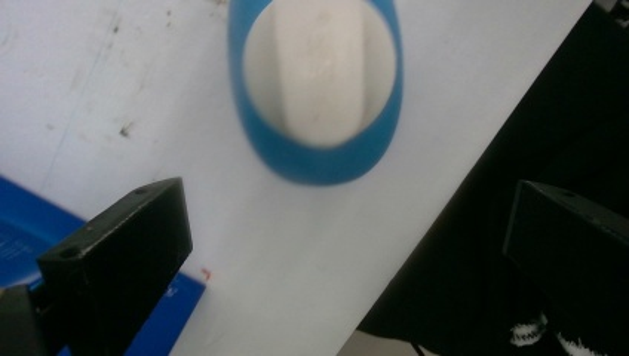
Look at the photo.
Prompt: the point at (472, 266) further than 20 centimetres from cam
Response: Yes.

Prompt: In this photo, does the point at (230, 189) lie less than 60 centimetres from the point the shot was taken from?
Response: Yes.

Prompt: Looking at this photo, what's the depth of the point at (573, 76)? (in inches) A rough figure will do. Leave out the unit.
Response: 10

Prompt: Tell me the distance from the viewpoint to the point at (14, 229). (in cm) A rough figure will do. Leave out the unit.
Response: 22

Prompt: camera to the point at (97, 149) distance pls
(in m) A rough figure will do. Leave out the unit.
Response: 0.26

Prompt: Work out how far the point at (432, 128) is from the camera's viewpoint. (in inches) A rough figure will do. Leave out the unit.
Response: 10

